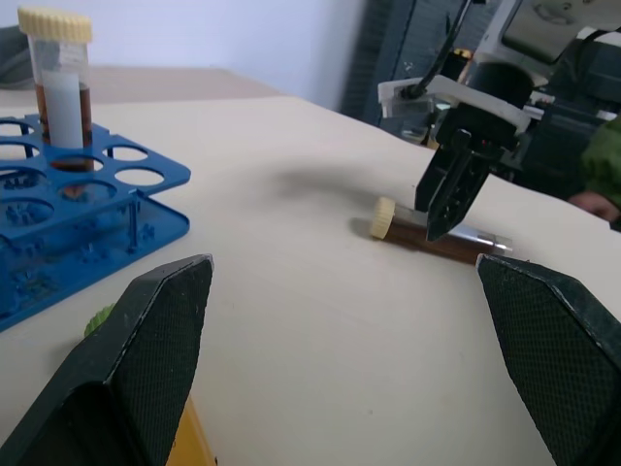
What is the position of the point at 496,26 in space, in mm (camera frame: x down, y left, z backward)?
(-146, -130, -265)

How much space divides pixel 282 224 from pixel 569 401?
24.2 centimetres

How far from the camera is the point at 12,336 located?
0.533 feet

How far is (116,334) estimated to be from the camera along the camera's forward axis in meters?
0.062

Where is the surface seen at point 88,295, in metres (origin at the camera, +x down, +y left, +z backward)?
(0.031, 0.113, -0.193)

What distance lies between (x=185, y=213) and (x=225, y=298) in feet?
0.319

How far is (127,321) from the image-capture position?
2.52 inches

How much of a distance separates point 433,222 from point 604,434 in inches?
9.32

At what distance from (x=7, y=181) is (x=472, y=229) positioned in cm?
32.0

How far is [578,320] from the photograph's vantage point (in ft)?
0.212

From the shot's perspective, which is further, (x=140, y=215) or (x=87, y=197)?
(x=140, y=215)

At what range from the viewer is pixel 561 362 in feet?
0.223

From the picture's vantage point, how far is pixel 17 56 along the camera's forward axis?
1.522ft

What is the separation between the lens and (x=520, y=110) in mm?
263

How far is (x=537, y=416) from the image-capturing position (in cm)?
7.4

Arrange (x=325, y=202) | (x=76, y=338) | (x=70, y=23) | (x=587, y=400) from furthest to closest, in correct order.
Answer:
1. (x=325, y=202)
2. (x=70, y=23)
3. (x=76, y=338)
4. (x=587, y=400)

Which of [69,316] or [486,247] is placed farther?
[486,247]

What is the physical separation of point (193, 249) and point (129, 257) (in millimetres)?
39

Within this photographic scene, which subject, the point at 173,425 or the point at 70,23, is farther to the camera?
the point at 70,23

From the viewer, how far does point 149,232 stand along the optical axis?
241mm

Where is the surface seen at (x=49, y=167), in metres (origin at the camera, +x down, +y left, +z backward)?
(-0.038, 0.148, -0.213)

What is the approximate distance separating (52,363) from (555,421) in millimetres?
174

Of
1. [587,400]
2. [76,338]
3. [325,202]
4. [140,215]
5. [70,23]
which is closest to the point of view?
[587,400]
